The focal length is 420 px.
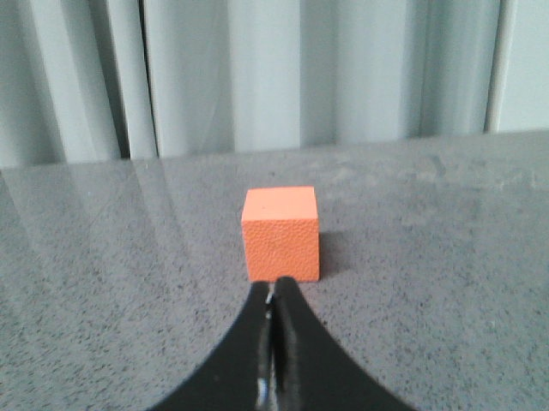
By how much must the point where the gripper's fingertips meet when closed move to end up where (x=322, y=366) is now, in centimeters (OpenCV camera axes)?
(0.6, -0.3, -4.4)

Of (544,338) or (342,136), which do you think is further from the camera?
(342,136)

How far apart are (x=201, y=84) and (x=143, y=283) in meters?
0.376

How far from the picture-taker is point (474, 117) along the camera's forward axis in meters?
0.672

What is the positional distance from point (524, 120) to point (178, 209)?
0.546m

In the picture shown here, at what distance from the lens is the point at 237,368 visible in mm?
72

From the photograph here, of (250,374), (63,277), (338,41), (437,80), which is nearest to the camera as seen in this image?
(250,374)

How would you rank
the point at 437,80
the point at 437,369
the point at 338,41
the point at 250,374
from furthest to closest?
1. the point at 437,80
2. the point at 338,41
3. the point at 437,369
4. the point at 250,374

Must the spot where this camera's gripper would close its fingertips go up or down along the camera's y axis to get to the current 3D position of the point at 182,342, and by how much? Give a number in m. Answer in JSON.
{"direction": "down", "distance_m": 0.070}

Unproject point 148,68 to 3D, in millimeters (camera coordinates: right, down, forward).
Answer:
(-182, -188, 631)

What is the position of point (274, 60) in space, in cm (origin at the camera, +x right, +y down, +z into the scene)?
(0.4, -20.0, 62.5)

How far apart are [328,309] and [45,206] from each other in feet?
1.286

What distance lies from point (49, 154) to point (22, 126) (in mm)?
62

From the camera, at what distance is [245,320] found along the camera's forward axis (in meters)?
0.089

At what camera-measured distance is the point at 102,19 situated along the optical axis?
2.002 feet

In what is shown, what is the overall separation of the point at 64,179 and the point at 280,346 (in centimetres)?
60.3

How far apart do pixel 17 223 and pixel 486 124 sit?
0.682 m

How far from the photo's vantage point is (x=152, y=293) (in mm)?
347

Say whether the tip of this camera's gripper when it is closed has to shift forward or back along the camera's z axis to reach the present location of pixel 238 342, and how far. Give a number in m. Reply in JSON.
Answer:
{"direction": "back", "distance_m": 0.036}

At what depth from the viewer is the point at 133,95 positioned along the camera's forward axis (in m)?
0.637

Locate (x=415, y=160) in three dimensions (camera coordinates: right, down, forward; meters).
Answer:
(0.199, -0.048, 0.586)

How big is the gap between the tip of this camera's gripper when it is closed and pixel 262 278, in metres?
0.235

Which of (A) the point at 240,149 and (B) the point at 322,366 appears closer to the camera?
(B) the point at 322,366

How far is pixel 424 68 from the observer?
66.5cm

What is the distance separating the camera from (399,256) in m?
0.372

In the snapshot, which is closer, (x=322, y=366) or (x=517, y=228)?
(x=322, y=366)

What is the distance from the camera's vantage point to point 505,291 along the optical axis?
31.9 centimetres
